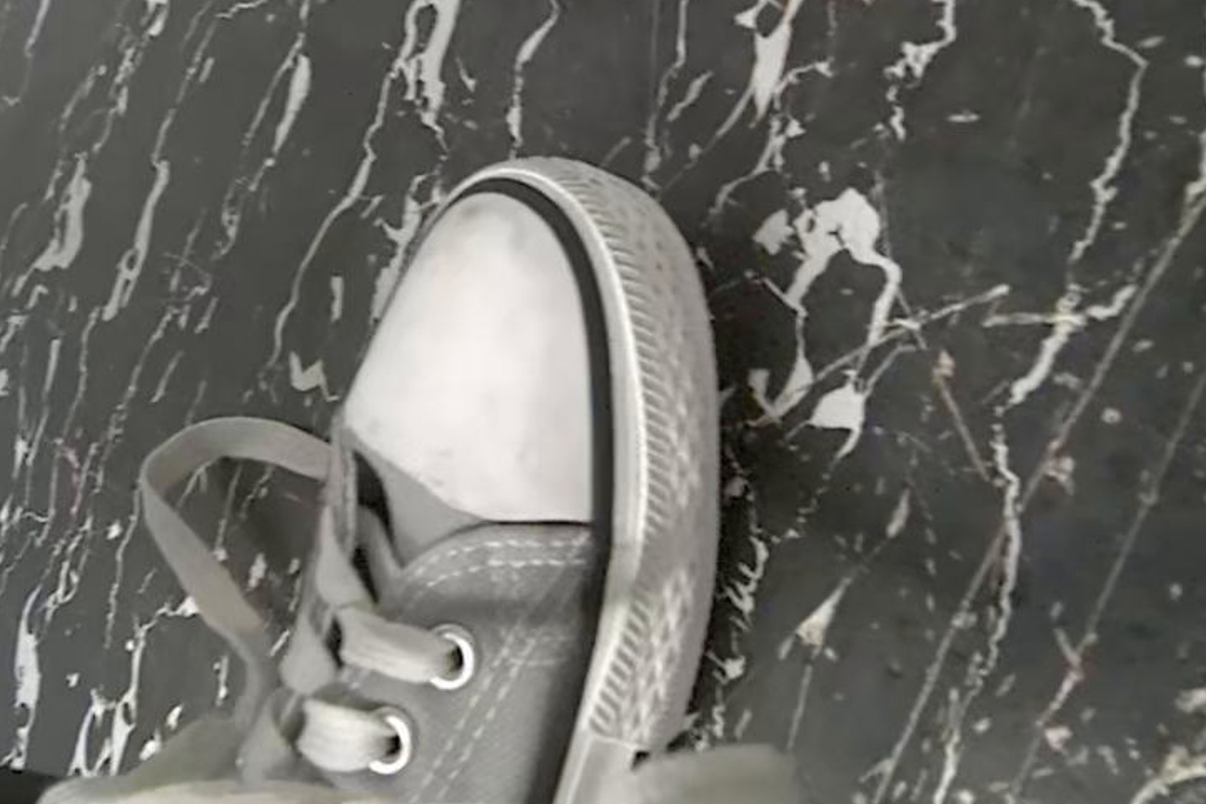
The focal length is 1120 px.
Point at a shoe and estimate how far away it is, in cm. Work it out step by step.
Pixel: (422, 751)
Opposite edges: (44, 798), (698, 657)
Size in the image = √((698 - 44)² + (798 - 657)²) = 669 px
Actual size ≈ 10.7 cm
Distance = focal length × actual size / size in the image = 1120 × 10.7 / 669 = 17.9 cm
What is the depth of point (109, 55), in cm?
40.9
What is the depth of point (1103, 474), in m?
0.165
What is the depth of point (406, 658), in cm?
18.1
